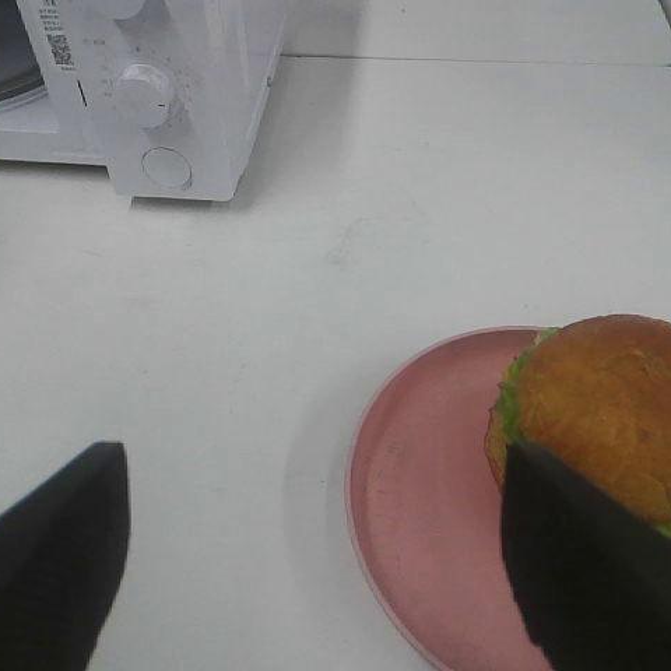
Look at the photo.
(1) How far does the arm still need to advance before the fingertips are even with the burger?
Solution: 16.1 centimeters
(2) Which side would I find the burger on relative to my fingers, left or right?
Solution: Right
